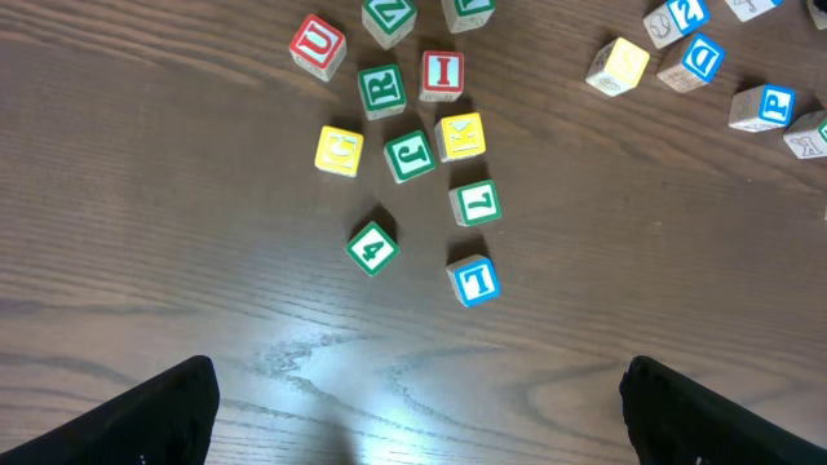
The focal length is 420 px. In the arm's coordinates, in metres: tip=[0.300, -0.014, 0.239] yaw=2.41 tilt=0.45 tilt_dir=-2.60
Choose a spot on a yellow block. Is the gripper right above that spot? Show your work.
Yellow block: at (337, 153)
Going straight down, the gripper lands at: (373, 270)
Error right in the image: about -0.027 m
Error up in the image: about 0.085 m
Image right, in the arm's axes = (cos(yaw), sin(yaw)) = (cos(2.41), sin(2.41)) = (-0.744, 0.668)
Image up, in the arm's axes = (-sin(yaw), cos(yaw)) = (-0.668, -0.744)
Move = error right * image right + error up * image up = -0.027 * (-0.744, 0.668) + 0.085 * (-0.668, -0.744) = (-0.037, -0.081) m
New position = tip + move = (0.300, -0.014) + (-0.037, -0.081) = (0.263, -0.095) m
Length of the move = sqrt((-0.037)^2 + (-0.081)^2) = 0.089 m
Lined up (within 0.02 m)? 0.089 >= 0.02, so no
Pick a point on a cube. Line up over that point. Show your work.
Cube: at (763, 103)
Going straight down, the gripper lands at: (373, 270)
Error right in the image: about 0.317 m
Error up in the image: about 0.136 m
Image right, in the arm's axes = (cos(yaw), sin(yaw)) = (cos(2.41), sin(2.41)) = (-0.744, 0.668)
Image up, in the arm's axes = (-sin(yaw), cos(yaw)) = (-0.668, -0.744)
Move = error right * image right + error up * image up = 0.317 * (-0.744, 0.668) + 0.136 * (-0.668, -0.744) = (-0.327, 0.111) m
New position = tip + move = (0.300, -0.014) + (-0.327, 0.111) = (-0.027, 0.097) m
Length of the move = sqrt((-0.327)^2 + 0.111^2) = 0.345 m
Lined up before moving (within 0.02 m)? 0.345 >= 0.02, so no
